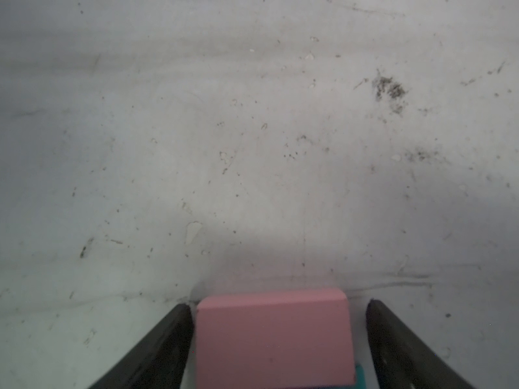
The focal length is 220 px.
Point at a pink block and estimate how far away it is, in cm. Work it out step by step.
Position in the image: (275, 341)
Endpoints: (195, 345), (351, 336)
Apparent size = sqrt((351 - 195)**2 + (345 - 336)**2) = 156 px
Real size ~ 6.0 cm
Depth = focal length * real size / apparent size = 220 * 6.0 / 156 = 8.5 cm
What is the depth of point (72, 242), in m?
0.11
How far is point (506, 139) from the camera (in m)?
0.11
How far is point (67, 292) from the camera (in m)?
0.10
